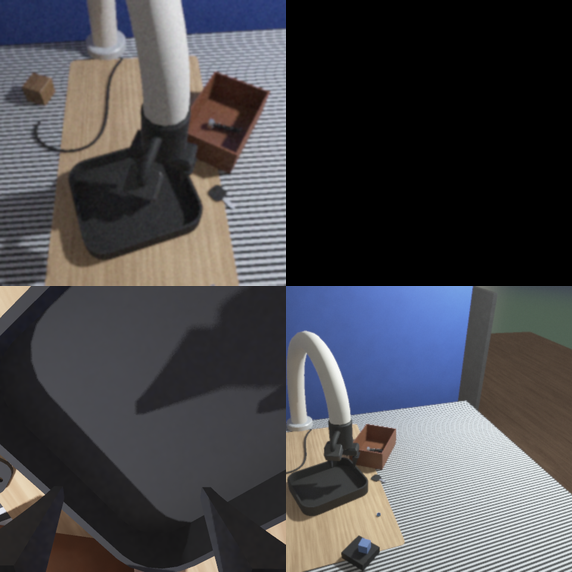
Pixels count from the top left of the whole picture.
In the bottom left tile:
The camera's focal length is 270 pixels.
What distance is the surface at (x=202, y=511) from the camera at, in cm? Tell me briefly. Answer: About 18.7 centimetres from the camera.
Range to the tray at (x=154, y=407), in cm? Tell me briefly. Answer: 15.4 centimetres from the camera.
Estimate the camera's range to the surface at (x=55, y=449). Use cm. Tell me briefly. Answer: Maybe 16.2 centimetres.
how much farther is the surface at (x=149, y=466) compared to the surface at (x=57, y=382)
Use cm. Tell me briefly. Answer: It's 2.5 centimetres deeper.
Say how far the surface at (x=202, y=511) is from the tray at (x=154, y=407). Use cm. Tell me briefly. Answer: roughly 8.4 centimetres
distance camera the surface at (x=103, y=464)
Use cm. Tell me briefly. Answer: That's 16.8 centimetres.
Quick one: depth of the surface at (x=188, y=468), in cm? Tell me briefly. Answer: Estimated at 17.2 centimetres.
how far is it the surface at (x=57, y=382) to the surface at (x=134, y=562)
Use cm. Tell me briefly. Answer: Looks like 11.7 centimetres.
